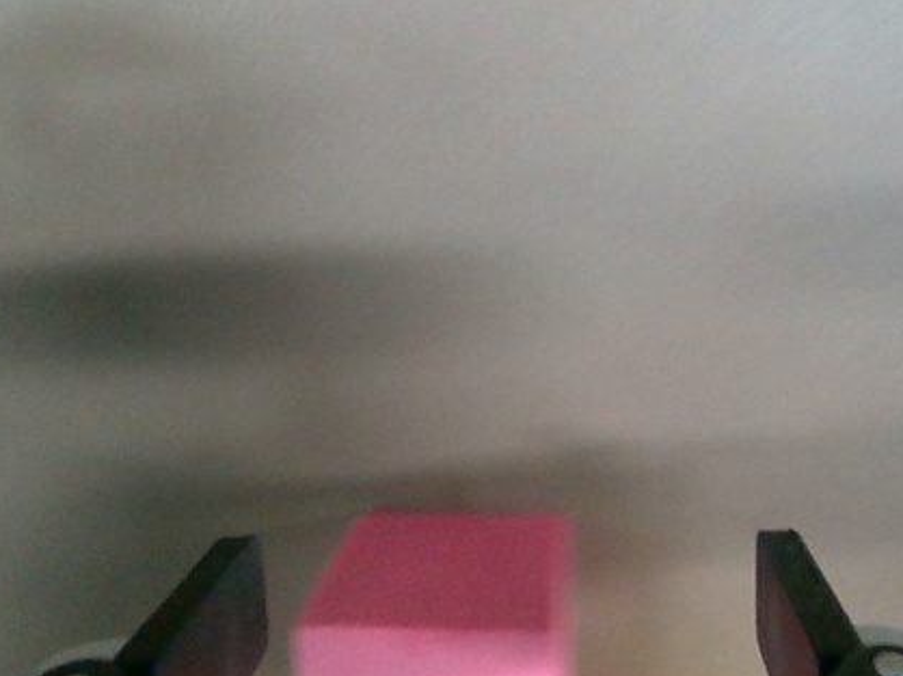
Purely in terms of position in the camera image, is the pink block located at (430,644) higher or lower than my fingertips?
lower
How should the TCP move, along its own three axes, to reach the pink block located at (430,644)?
left by 2.0 cm; down by 3.5 cm; forward by 2.1 cm
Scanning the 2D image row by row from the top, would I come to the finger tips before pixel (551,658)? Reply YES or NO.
YES
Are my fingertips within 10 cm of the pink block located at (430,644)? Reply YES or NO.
YES
